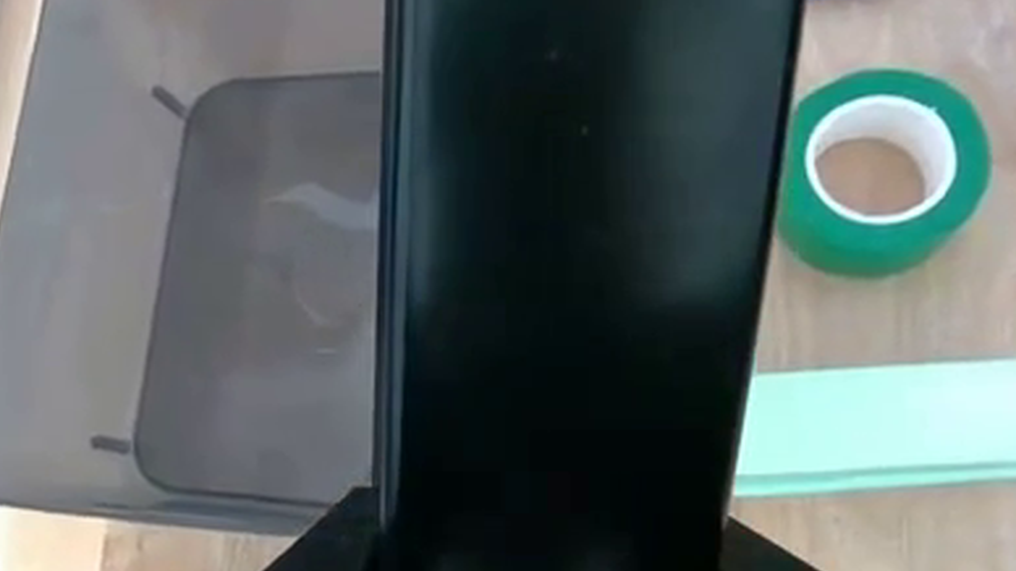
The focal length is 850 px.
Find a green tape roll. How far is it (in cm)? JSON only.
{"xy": [902, 108], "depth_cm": 26.2}
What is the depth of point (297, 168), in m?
0.343
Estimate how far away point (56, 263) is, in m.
0.294
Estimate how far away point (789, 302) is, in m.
0.282
